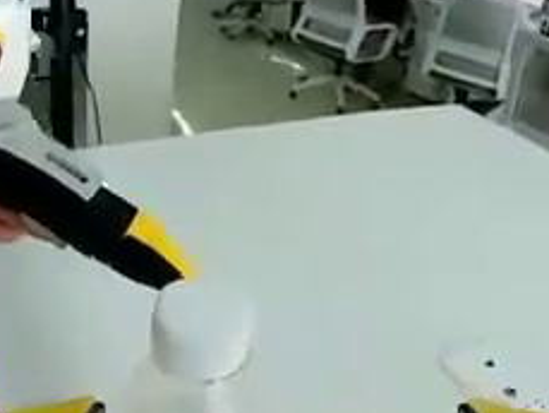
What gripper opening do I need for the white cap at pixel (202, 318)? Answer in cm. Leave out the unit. 3.1
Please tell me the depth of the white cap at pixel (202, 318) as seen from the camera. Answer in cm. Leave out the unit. 14.8
